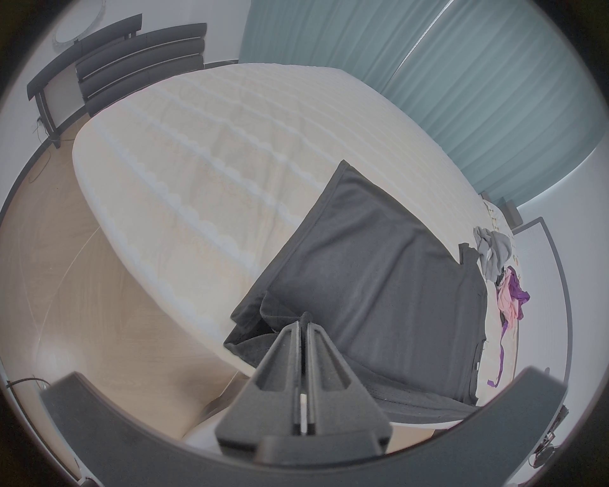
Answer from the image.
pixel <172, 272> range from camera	0.14 m
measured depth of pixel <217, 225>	0.17 m
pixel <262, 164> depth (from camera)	0.22 m
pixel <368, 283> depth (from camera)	0.20 m
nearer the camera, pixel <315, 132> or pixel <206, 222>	pixel <206, 222>
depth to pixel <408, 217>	0.29 m
